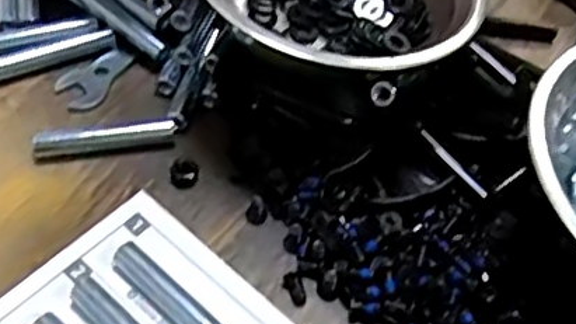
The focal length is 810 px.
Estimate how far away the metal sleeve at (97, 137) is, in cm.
52.0
